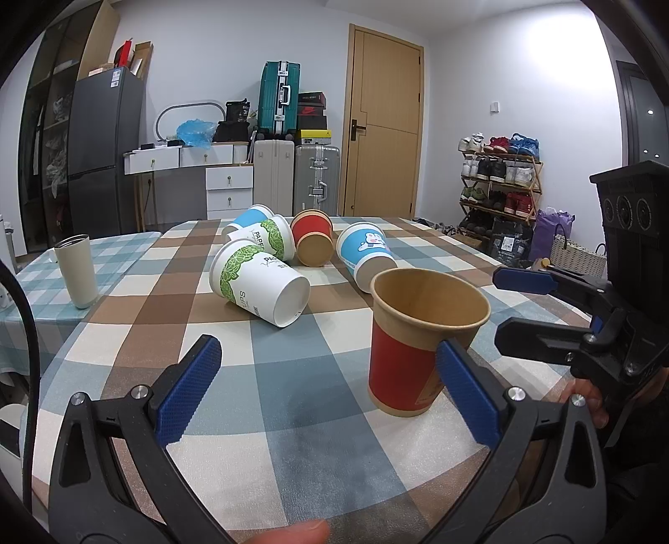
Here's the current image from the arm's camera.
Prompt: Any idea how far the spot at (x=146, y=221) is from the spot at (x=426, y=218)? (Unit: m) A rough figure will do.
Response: Roughly 3.1 m

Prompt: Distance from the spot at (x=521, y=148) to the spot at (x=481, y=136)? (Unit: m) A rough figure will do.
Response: Roughly 0.5 m

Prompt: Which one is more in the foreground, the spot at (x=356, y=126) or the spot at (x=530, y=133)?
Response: The spot at (x=530, y=133)

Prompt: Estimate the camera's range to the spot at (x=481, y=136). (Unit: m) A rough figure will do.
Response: Roughly 1.8 m

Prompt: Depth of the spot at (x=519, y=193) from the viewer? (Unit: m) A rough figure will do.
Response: Roughly 1.5 m

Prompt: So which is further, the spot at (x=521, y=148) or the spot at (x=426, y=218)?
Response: The spot at (x=426, y=218)

